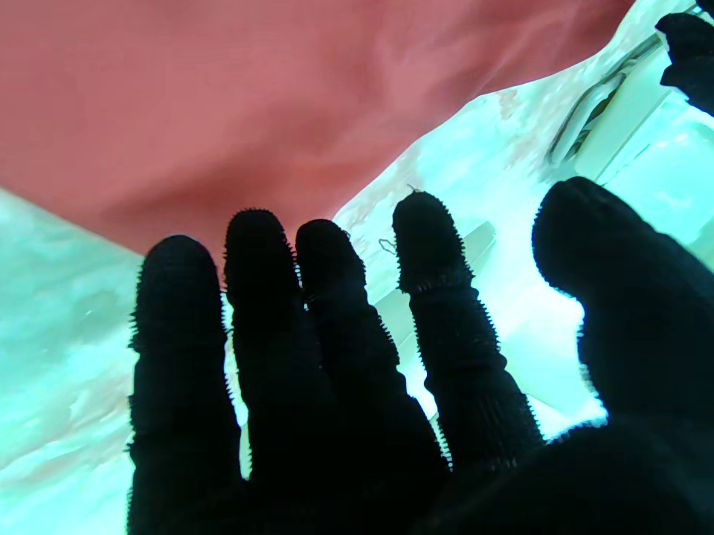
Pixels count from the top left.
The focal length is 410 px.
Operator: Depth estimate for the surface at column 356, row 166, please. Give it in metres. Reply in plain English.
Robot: Looking through the camera, the surface at column 356, row 166 is about 0.248 m away.
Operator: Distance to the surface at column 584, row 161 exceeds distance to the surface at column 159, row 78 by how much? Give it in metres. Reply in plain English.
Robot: From the viewpoint, the surface at column 584, row 161 is farther than the surface at column 159, row 78 by approximately 0.415 m.
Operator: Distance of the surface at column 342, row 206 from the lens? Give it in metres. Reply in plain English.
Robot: The camera's distance to the surface at column 342, row 206 comes out to 0.275 m.
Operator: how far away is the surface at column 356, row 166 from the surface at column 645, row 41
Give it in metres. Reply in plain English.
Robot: The surface at column 645, row 41 and the surface at column 356, row 166 sit about 0.430 m from each other.
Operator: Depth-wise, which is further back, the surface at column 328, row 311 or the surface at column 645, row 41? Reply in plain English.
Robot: Of the pair the surface at column 328, row 311 and the surface at column 645, row 41, the one farther out is the surface at column 645, row 41.
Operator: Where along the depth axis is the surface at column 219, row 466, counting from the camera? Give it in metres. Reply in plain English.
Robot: The camera's distance to the surface at column 219, row 466 comes out to 0.089 m.
